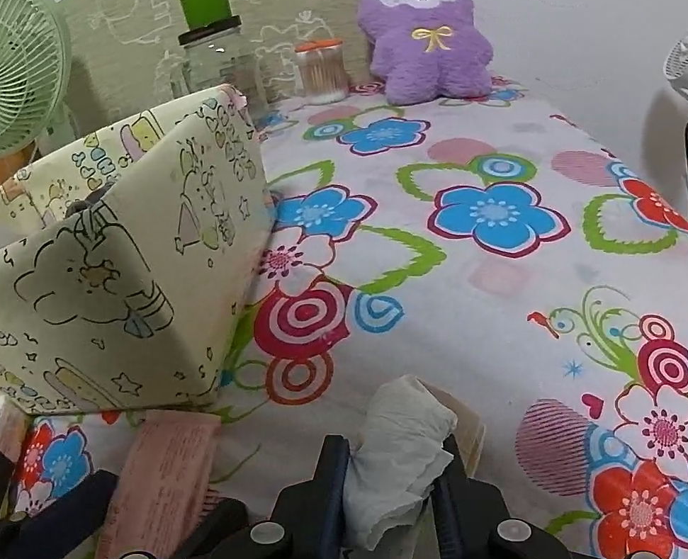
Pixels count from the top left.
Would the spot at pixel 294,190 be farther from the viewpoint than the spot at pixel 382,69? Nope
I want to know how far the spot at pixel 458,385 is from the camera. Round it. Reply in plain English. Maybe 6 inches.
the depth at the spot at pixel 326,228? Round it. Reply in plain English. That's 10 inches.
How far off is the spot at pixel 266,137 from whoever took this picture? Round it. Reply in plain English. Looks like 17 inches.
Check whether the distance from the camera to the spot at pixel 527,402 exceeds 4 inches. Yep
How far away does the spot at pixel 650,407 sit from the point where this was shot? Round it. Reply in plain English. 5 inches from the camera.
